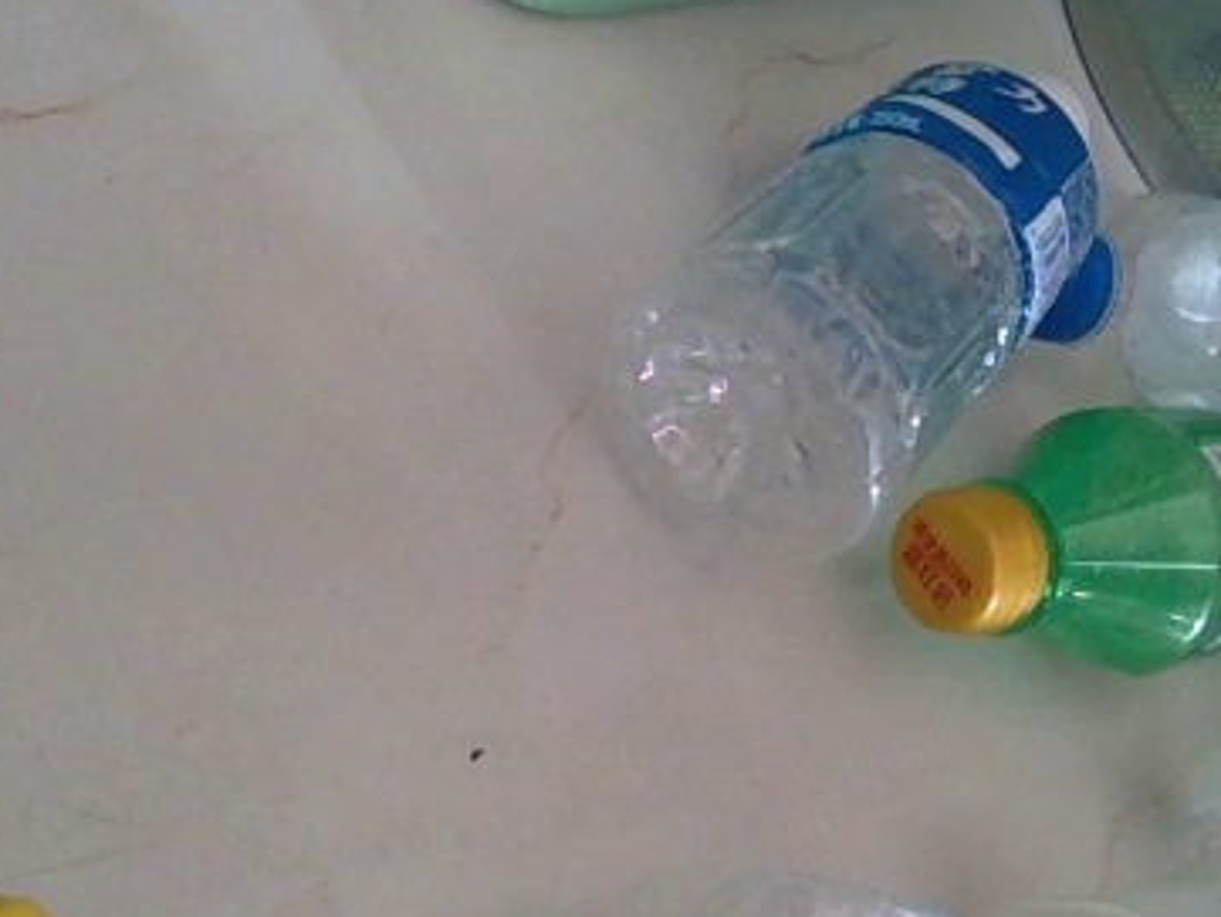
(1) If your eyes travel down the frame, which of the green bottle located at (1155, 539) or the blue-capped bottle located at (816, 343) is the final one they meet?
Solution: the green bottle
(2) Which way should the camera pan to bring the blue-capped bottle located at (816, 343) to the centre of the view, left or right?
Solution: right
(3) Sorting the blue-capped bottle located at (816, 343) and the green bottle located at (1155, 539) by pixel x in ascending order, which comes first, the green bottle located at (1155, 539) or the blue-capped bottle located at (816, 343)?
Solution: the blue-capped bottle
